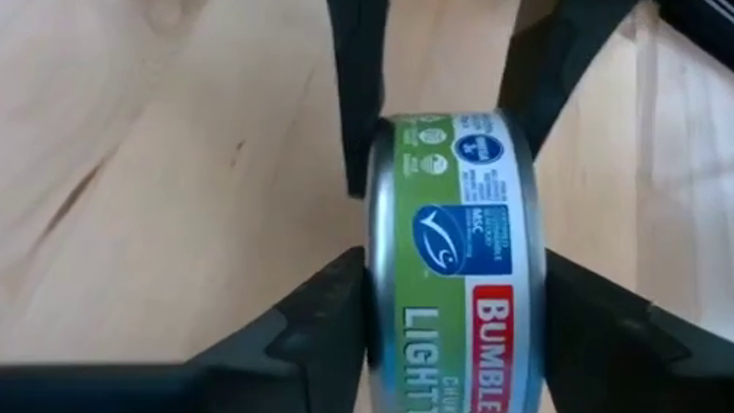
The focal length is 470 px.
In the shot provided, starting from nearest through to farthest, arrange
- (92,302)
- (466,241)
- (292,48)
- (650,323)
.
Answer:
(650,323) < (466,241) < (92,302) < (292,48)

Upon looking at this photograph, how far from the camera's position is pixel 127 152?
0.523ft

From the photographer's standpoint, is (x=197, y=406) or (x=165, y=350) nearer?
(x=197, y=406)

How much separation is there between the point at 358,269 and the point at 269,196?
88 mm

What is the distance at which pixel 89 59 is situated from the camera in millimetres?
164

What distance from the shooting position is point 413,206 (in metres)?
0.103

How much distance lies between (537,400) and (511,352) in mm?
16

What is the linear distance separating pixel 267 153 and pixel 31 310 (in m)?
0.084

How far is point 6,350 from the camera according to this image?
133mm

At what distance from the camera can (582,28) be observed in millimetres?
108

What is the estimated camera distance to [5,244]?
0.139m

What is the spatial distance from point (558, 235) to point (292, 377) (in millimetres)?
192

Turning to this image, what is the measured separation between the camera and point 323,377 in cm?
7.1

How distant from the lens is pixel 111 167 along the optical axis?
156mm

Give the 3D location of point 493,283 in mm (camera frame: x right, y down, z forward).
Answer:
(26, 16, 95)

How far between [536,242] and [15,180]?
0.483 feet

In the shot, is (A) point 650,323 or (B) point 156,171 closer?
(A) point 650,323

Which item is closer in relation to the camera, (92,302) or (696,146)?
(92,302)

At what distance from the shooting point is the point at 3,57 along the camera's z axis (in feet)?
0.505

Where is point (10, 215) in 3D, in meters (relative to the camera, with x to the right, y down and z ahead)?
(-0.102, 0.002, 0.142)

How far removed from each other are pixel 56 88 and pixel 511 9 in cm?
22.3

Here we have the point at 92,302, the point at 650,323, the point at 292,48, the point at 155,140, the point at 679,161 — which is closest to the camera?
the point at 650,323

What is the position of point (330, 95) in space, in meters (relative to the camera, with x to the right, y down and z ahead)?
(-0.015, -0.046, 0.197)
